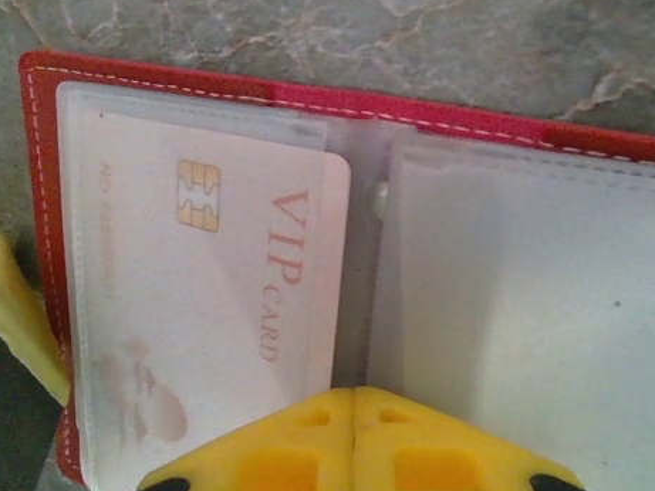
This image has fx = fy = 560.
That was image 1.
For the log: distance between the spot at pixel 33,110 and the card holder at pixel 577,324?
Around 11.2 cm, point to point.
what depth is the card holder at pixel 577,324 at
Estimated at 7.8 cm.
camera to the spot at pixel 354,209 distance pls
8.8 cm, roughly.
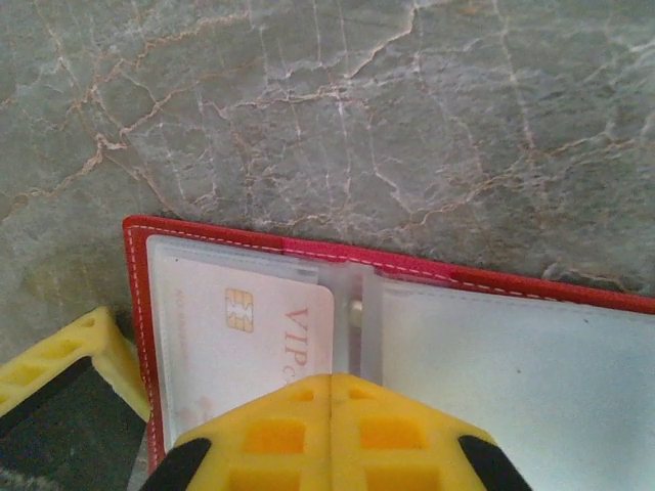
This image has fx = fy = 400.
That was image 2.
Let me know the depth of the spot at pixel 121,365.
About 12.3 cm from the camera.
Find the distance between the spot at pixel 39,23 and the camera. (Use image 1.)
Around 11.4 cm.
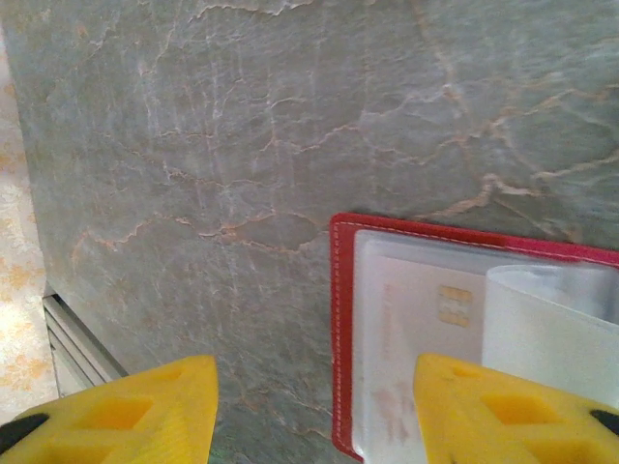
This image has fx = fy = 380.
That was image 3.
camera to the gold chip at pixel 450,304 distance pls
Approximately 11.9 cm.
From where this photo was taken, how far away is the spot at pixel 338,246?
I'd say 14.5 cm.
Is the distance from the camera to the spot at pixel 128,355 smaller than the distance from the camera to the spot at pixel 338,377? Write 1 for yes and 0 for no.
0
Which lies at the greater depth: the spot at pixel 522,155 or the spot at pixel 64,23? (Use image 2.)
The spot at pixel 64,23, I'd say.
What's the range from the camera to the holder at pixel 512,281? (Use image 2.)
Approximately 8.2 cm.
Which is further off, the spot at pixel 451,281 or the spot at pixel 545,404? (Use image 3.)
The spot at pixel 451,281 is more distant.
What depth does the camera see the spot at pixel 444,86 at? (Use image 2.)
That's 8.1 cm.
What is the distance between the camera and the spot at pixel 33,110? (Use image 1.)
About 11.7 cm from the camera.
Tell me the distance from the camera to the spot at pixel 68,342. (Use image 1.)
About 13.1 cm from the camera.
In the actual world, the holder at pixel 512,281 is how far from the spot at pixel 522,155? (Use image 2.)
Roughly 2.5 cm in a straight line.
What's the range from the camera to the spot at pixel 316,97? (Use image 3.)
It's roughly 13.6 cm from the lens.
